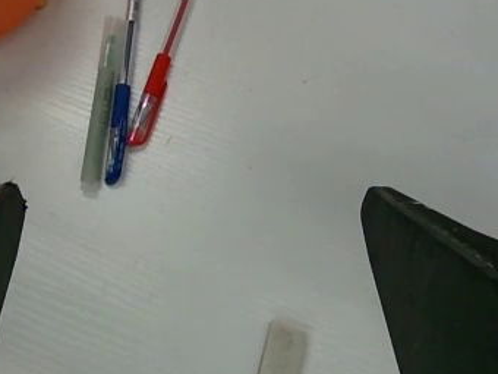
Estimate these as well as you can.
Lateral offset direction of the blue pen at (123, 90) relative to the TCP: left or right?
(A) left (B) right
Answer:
(A)
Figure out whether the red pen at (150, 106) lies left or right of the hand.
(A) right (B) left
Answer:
(B)
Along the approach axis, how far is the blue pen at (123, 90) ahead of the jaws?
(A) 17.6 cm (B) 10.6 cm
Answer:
(A)
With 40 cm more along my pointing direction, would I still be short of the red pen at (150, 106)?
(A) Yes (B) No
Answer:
(B)
